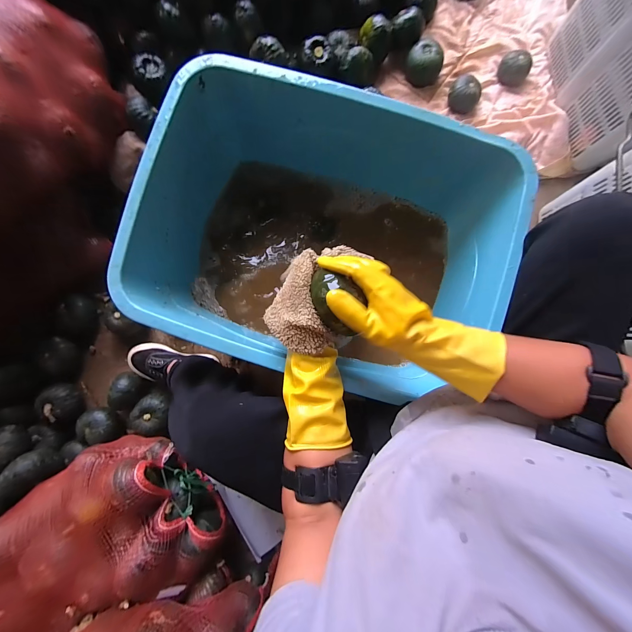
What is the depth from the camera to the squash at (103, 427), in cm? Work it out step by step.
Edge pixels: (75, 427), (124, 427)
Real span across the view ≈ 12.6 cm
Span in pixels = 124 - 75 = 49 px
Focal length ≈ 270 px
Distance = focal length × real span / span in pixels = 270 × 12.6 / 49 = 69.4 cm
